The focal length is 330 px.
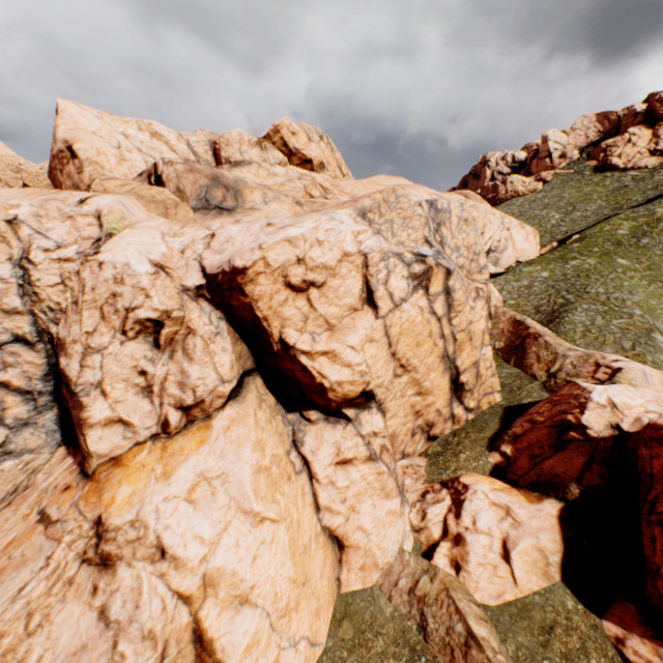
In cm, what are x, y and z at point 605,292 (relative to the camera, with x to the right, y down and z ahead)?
(2458, -348, 2973)

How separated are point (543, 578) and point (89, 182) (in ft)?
112

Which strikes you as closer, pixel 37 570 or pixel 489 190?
pixel 37 570

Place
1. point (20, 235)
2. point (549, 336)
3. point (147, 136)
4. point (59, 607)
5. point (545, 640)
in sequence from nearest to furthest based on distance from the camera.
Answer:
point (59, 607), point (545, 640), point (20, 235), point (549, 336), point (147, 136)

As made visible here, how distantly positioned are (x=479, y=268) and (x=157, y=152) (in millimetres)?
31367

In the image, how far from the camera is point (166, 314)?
48.8 feet

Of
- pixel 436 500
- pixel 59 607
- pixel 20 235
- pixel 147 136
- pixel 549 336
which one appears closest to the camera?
pixel 59 607

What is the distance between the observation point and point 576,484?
1525cm

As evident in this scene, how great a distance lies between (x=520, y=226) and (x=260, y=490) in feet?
144

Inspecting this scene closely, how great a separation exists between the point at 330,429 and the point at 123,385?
9.66 meters

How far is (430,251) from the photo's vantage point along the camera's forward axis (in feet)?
59.9

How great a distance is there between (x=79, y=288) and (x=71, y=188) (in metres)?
13.8

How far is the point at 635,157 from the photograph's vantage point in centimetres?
6212

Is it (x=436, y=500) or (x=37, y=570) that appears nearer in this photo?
(x=37, y=570)

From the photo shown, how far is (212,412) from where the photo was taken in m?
14.6

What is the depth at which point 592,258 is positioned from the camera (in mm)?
35062

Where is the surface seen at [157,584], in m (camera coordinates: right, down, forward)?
(-5.74, 8.37, 10.96)

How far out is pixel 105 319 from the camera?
14867 millimetres

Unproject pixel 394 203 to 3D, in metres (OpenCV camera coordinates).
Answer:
(3.71, -7.57, 19.62)

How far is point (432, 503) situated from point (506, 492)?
375 cm

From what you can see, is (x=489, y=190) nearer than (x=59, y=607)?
No

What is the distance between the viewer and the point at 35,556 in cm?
1167

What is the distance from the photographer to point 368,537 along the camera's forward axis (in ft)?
49.4
